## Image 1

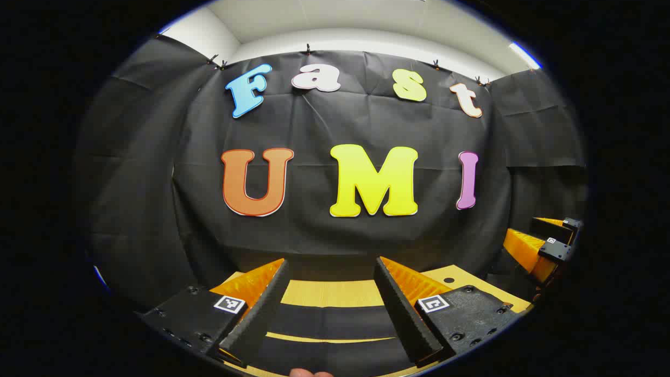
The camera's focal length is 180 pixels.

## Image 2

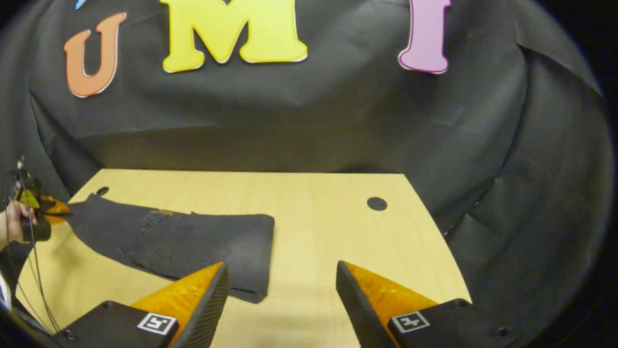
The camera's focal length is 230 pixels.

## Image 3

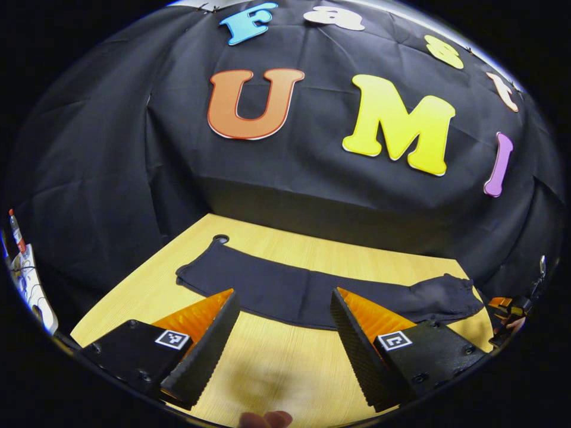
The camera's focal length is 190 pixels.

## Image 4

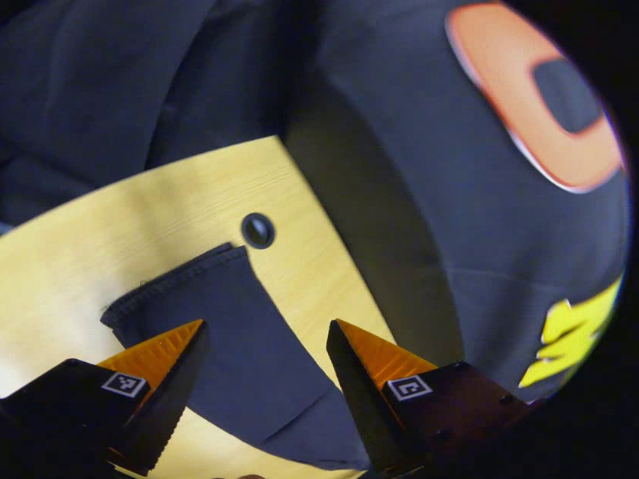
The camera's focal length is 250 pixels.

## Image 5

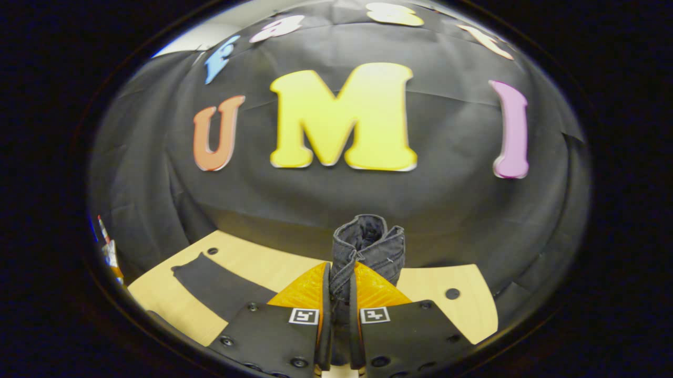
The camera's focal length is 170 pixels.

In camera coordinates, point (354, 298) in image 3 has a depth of 4.6 in.
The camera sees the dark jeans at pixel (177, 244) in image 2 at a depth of 14.1 in.
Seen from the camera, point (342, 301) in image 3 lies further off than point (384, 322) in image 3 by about 1.3 in.
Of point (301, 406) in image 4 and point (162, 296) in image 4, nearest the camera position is point (162, 296) in image 4.
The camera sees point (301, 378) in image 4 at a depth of 14.2 in.
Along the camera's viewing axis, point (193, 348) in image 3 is 2.4 in out.
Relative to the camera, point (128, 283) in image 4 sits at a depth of 8.9 in.
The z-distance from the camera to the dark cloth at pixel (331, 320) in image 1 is 15.1 in.
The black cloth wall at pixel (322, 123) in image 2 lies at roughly 21.2 in from the camera.
